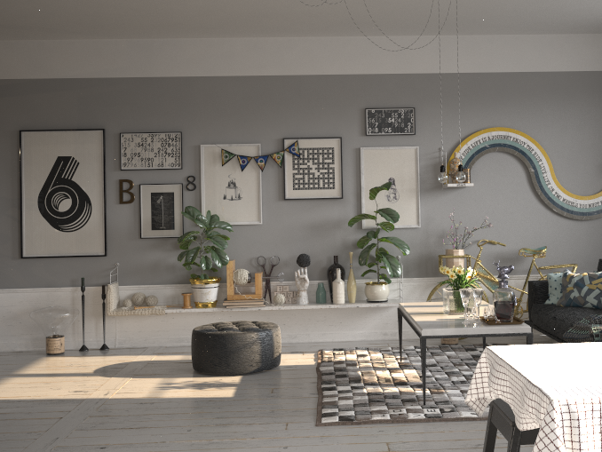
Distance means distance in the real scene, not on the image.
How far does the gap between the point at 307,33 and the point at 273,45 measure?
15.1 inches

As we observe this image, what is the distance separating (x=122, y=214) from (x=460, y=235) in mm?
3312

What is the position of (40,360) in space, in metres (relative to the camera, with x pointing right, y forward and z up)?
(-2.31, 7.23, -1.19)

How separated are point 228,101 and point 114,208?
151 centimetres

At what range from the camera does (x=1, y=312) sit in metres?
7.82

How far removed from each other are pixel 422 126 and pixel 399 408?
353 cm

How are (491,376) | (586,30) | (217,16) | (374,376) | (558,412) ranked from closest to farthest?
(558,412) → (491,376) → (374,376) → (217,16) → (586,30)

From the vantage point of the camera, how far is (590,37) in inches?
301

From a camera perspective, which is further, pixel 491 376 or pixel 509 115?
pixel 509 115

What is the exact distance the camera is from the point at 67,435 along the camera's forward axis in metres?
4.77

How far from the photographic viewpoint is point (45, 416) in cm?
523

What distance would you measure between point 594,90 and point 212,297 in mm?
4284

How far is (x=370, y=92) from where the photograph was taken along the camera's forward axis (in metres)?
7.71

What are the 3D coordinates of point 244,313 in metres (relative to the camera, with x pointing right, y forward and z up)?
(-0.54, 7.78, -0.85)

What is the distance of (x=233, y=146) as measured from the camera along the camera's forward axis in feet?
25.3

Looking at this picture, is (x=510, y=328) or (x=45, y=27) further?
(x=45, y=27)

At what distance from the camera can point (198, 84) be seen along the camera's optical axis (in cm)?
774

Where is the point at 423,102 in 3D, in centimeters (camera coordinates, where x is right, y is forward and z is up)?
(121, 770, 123)

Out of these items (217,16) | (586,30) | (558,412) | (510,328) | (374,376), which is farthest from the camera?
(586,30)

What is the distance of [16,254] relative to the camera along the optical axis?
25.6 feet

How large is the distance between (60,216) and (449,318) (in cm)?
413

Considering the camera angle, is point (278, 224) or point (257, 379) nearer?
point (257, 379)

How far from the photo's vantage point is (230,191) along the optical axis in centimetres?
773
